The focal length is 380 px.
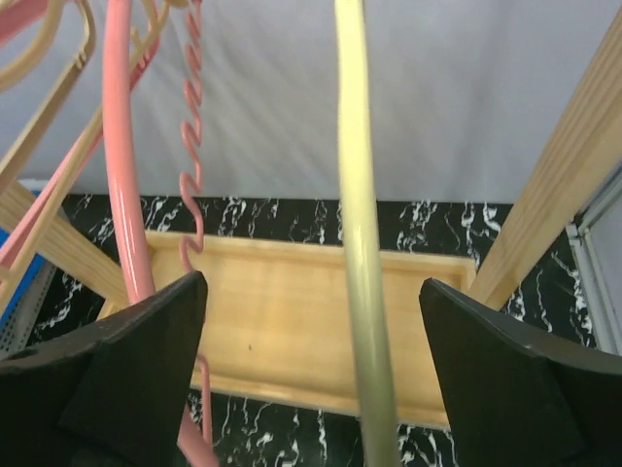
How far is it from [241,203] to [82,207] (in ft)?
1.134

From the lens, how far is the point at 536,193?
0.809 feet

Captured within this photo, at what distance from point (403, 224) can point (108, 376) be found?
63.4cm

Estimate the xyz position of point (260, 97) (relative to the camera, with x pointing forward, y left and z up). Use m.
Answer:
(0.538, 0.076, 0.198)

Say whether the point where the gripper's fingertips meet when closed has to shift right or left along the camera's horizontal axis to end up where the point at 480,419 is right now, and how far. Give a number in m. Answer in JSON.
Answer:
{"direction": "right", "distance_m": 0.044}

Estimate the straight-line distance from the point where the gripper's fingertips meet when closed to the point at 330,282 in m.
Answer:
0.480

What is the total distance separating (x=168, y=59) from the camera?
501mm

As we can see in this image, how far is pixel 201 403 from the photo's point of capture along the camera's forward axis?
556 mm

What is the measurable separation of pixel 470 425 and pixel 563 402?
45 mm

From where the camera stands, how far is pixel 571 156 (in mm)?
200

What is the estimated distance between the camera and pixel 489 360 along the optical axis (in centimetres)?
9.2

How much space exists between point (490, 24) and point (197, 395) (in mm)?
615

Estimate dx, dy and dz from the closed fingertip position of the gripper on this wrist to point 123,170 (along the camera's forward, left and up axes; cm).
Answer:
(0.1, 7.4, 4.6)

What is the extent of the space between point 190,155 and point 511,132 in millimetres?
516

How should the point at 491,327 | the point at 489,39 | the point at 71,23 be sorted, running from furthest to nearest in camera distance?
the point at 71,23 → the point at 489,39 → the point at 491,327

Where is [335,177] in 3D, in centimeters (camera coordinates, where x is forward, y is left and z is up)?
(67.3, -3.7, 10.6)

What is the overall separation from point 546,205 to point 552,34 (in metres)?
0.312

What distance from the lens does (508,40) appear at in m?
0.431

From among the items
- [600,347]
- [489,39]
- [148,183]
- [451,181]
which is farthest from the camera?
[148,183]

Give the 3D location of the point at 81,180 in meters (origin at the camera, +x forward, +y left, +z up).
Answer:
(0.772, 0.478, 0.117)

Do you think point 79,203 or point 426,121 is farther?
point 79,203

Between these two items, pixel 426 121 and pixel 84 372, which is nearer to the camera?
pixel 84 372

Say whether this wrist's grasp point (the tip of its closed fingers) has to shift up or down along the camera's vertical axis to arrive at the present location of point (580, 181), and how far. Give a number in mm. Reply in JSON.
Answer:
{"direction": "up", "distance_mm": 47}

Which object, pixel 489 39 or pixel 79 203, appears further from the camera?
pixel 79 203

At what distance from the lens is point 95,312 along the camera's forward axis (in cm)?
65.5

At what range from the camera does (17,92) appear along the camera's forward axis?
578mm

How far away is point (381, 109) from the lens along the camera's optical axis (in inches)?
21.08
